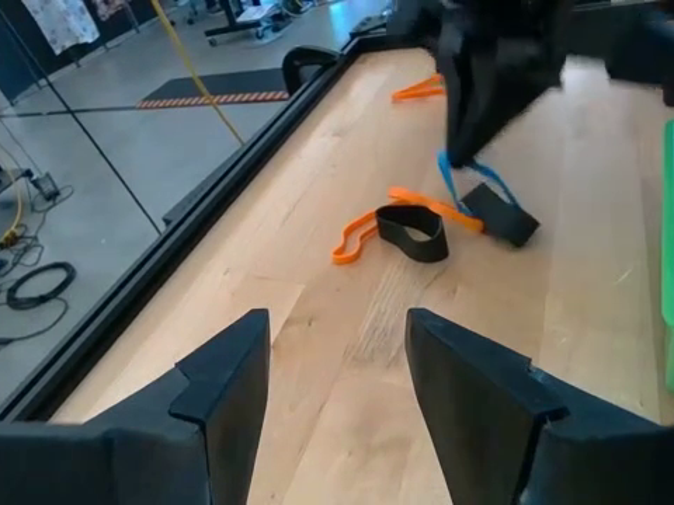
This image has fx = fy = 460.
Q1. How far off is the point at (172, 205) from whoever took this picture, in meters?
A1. 2.182 meters.

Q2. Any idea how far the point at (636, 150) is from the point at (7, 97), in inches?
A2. 212.5 inches.

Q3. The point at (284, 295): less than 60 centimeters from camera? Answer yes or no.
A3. Yes.

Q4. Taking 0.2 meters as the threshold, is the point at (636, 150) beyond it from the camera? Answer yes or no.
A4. Yes.

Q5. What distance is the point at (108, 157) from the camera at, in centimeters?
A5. 281.1 centimeters.

